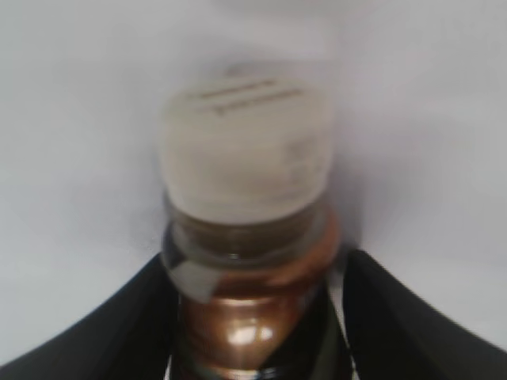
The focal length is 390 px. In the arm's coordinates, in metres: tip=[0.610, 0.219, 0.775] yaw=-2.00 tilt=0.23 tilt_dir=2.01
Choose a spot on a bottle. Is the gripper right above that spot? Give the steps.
Bottle: at (246, 301)
Going straight down, the gripper lands at: (264, 263)
Offset right in the picture ≈ 0.000 m
Offset up in the picture ≈ 0.024 m (as if seen from straight overhead; perspective puts the point's pixel below the landing spot)
Picture right, in the arm's axes = (cos(yaw), sin(yaw)) = (cos(-2.00), sin(-2.00)) = (-0.416, -0.909)
Picture up, in the arm's axes = (-sin(yaw), cos(yaw)) = (0.909, -0.416)
Move = offset right * picture right + offset up * picture up = 0.000 * (-0.416, -0.909) + 0.024 * (0.909, -0.416) = (0.022, -0.010) m
Target = tip + move = (0.610, 0.219) + (0.022, -0.010) = (0.632, 0.209) m
Distance to move = sqrt(0.022^2 + (-0.010)^2) = 0.024 m
Lined up (within 0.02 m)? 0.024 >= 0.02, so no
